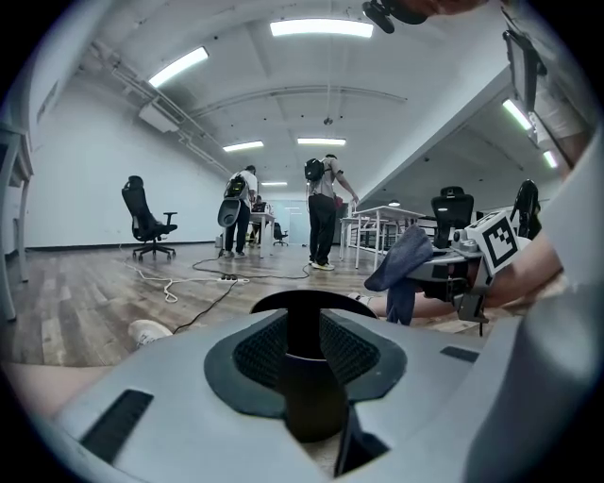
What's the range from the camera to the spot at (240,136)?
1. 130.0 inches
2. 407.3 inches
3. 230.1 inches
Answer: 1.
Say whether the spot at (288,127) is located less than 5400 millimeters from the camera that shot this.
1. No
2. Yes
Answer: 2.
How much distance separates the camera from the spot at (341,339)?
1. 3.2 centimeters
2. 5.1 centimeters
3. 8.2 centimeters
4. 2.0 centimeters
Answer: 3.
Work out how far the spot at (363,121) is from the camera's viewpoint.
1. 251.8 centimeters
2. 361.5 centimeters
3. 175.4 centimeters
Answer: 1.
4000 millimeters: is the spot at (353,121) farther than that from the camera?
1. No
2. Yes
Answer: 1.
